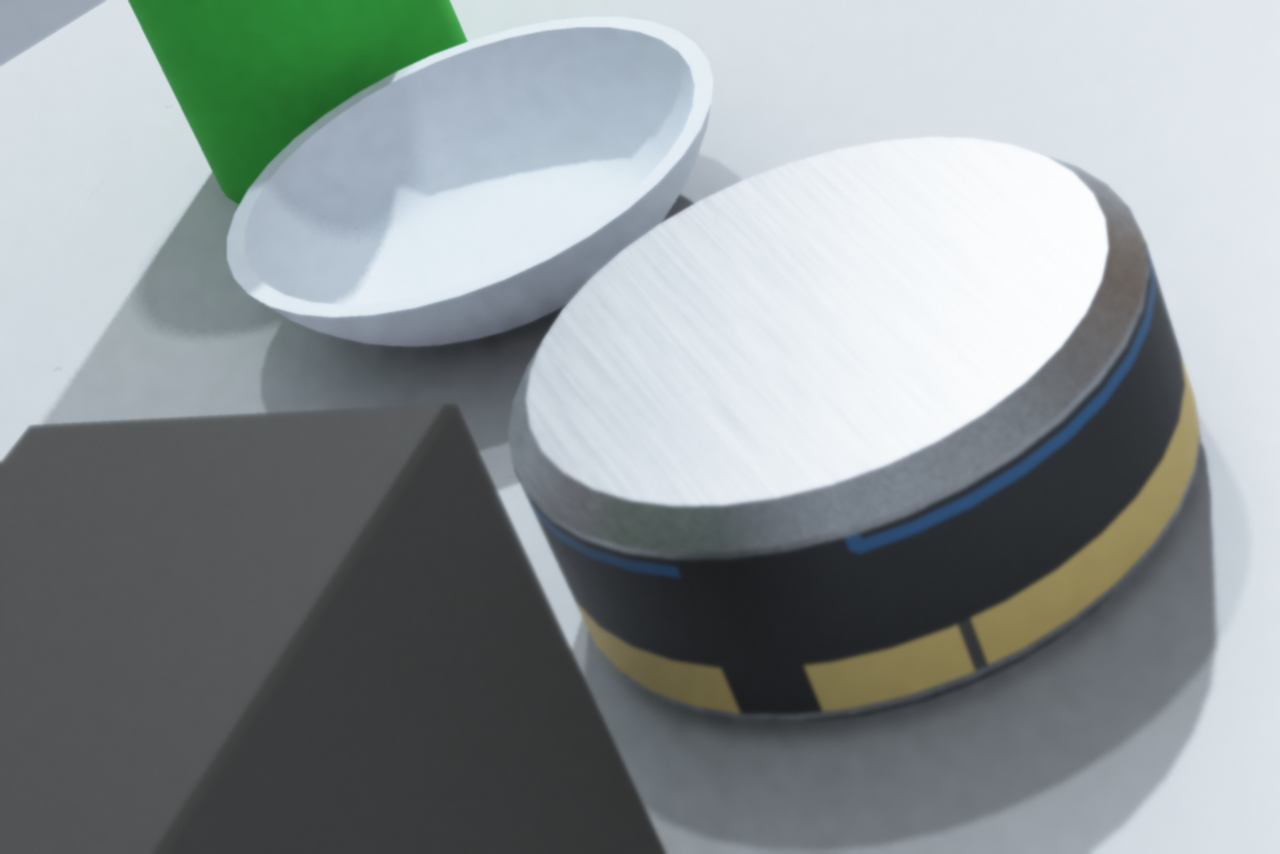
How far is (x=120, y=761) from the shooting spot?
0.309 m

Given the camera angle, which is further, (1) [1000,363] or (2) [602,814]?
(1) [1000,363]

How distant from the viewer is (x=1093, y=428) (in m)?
0.390

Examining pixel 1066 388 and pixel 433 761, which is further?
pixel 1066 388

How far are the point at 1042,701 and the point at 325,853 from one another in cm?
11.0

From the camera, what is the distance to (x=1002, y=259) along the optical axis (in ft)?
1.342

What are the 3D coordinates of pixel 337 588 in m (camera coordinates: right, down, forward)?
(-0.030, 0.016, 0.322)

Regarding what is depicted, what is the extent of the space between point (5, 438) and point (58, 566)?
200 mm

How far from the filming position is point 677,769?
16.04 inches

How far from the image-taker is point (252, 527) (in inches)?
13.17

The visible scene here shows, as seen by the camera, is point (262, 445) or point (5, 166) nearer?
point (262, 445)

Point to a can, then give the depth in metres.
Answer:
(859, 429), 0.390 metres

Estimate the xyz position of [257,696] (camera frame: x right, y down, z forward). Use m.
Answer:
(-0.036, 0.026, 0.310)

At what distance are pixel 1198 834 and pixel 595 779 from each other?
0.222 feet

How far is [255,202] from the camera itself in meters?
0.527

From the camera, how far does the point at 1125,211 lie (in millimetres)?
414

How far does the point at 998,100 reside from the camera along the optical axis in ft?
1.682

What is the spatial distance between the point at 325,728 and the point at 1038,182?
5.67 inches
